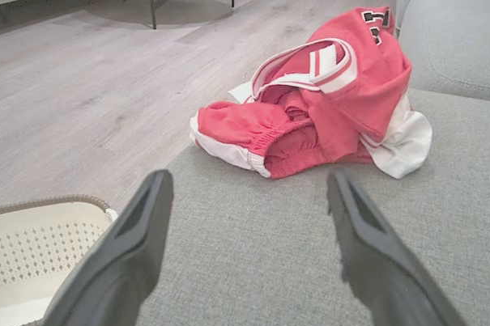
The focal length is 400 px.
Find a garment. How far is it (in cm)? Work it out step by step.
Position in the image: (324, 112)
Endpoints: (215, 156), (408, 81)
Size in the image = sqrt((408 - 215)**2 + (156 - 81)**2) = 207 px
Real size ~ 17.3 cm
Depth = focal length * real size / size in the image = 400 * 17.3 / 207 = 33.4 cm
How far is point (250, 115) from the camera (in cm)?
35.7
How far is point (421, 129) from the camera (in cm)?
33.9
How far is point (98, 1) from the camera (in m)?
2.572
